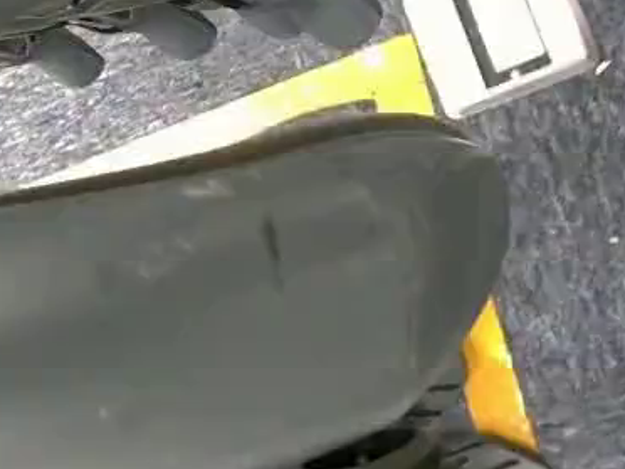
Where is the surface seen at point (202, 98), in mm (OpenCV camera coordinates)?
(-88, -109, 576)

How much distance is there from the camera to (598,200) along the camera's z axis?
0.550m

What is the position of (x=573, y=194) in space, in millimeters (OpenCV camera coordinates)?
(176, -29, 551)

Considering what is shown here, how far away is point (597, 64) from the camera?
534 mm

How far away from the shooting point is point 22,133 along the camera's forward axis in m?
0.603

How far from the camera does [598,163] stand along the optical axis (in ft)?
1.789

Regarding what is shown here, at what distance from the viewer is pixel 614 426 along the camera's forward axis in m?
0.581

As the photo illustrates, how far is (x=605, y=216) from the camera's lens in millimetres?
551

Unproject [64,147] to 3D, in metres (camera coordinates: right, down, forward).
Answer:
(-0.212, -0.075, 0.600)

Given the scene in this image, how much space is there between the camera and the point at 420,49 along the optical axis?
543 millimetres

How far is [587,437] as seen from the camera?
1.921ft

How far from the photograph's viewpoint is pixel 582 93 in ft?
1.767
